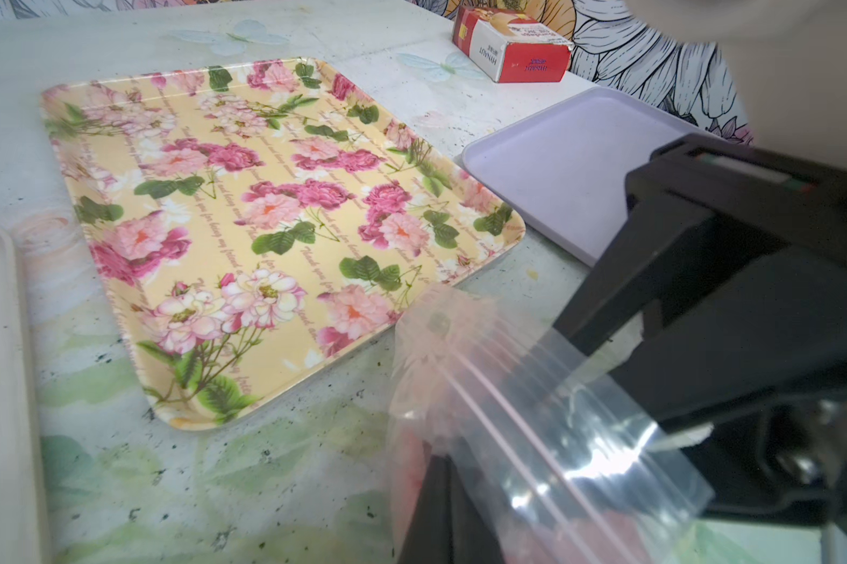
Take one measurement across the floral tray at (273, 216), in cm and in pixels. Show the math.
Real size ≈ 21.4 cm
Edges: (98, 270), (428, 144)
Size in the image = √((428 - 98)² + (270 - 144)²) = 353 px
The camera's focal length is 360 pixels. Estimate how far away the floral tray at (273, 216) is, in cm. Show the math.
Depth = focal length × real size / size in the image = 360 × 21.4 / 353 = 21.8 cm
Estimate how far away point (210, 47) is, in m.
0.381
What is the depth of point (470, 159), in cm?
30.8
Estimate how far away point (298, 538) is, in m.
0.129
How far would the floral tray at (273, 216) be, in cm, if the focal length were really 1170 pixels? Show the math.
Depth = focal length × real size / size in the image = 1170 × 21.4 / 353 = 70.9 cm
